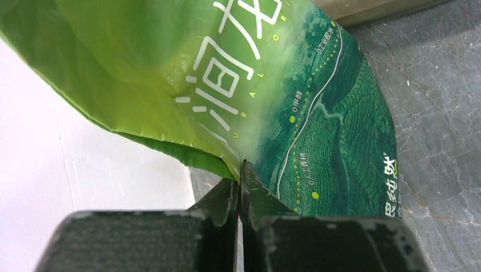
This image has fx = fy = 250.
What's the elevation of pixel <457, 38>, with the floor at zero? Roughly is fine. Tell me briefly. Pixel <457, 38> is 0mm above the floor.
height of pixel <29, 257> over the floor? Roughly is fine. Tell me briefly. Measured up from the floor, pixel <29, 257> is at 304mm.
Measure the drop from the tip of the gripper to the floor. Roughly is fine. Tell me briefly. The fingertips are 215mm off the floor.
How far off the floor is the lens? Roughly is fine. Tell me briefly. The lens's height over the floor is 318mm.
